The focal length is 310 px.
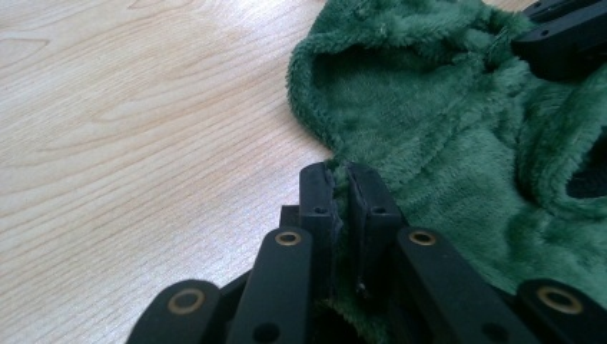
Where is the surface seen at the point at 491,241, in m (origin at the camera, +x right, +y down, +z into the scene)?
(0.051, 0.019, 0.083)

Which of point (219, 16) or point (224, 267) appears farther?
point (219, 16)

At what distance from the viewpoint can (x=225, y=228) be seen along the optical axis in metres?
0.11

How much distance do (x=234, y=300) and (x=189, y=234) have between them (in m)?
0.05

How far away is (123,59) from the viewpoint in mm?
139

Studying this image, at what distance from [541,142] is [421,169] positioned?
0.04 meters

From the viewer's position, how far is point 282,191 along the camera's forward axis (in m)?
0.12

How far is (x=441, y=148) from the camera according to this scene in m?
0.10

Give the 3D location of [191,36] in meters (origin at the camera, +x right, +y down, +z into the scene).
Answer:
(-0.053, -0.064, 0.146)

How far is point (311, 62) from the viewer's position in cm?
10.2

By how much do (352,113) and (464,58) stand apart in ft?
0.17

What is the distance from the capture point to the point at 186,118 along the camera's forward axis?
129 millimetres

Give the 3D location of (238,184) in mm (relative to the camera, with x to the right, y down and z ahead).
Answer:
(-25, 5, 120)

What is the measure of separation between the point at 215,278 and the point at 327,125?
0.213ft

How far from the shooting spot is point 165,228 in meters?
0.11

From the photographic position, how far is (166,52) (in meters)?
0.14

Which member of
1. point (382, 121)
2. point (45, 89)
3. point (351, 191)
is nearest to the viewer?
point (351, 191)

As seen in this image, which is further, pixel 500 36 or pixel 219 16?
pixel 219 16

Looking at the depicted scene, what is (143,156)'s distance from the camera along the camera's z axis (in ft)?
0.40

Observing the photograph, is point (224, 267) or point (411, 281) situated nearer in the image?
point (411, 281)

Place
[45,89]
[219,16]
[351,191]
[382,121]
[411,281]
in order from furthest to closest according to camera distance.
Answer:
[219,16] > [45,89] > [382,121] > [351,191] > [411,281]

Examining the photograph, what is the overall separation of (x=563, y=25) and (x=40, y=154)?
0.21 meters

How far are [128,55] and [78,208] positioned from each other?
0.235ft
